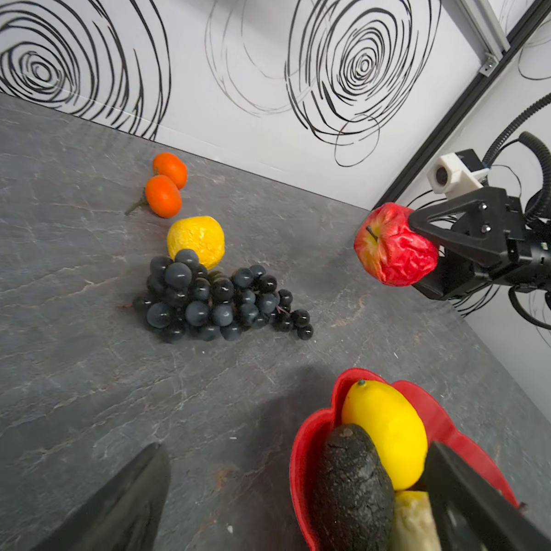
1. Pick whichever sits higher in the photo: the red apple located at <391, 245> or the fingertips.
In the photo, the red apple located at <391, 245> appears higher than the fingertips.
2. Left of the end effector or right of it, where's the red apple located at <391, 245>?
Right for the red apple located at <391, 245>.
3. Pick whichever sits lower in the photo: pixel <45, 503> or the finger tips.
Pixel <45, 503> is lower in the photo.
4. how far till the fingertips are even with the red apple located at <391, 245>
19.3 centimeters in the pointing direction.
